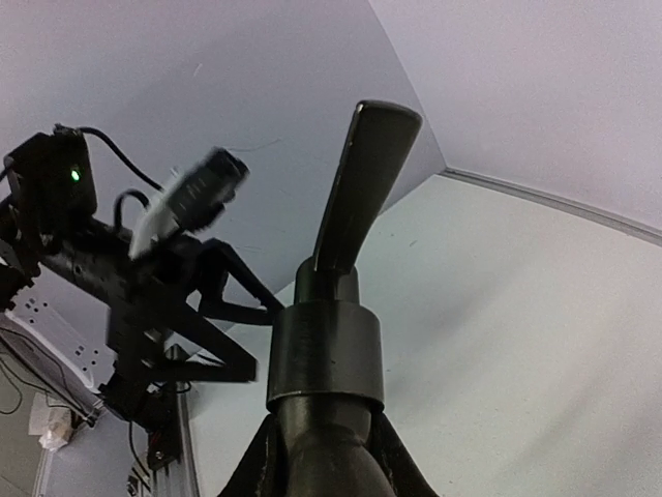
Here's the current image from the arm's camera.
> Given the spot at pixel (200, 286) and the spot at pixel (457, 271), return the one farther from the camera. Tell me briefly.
Looks like the spot at pixel (457, 271).
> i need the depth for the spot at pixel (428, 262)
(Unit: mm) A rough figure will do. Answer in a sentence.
It's about 571 millimetres away.
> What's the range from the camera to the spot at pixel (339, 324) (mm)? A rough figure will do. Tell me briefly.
Somewhere near 84 millimetres.
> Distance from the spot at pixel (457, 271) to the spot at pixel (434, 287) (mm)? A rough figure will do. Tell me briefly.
roughly 44 millimetres
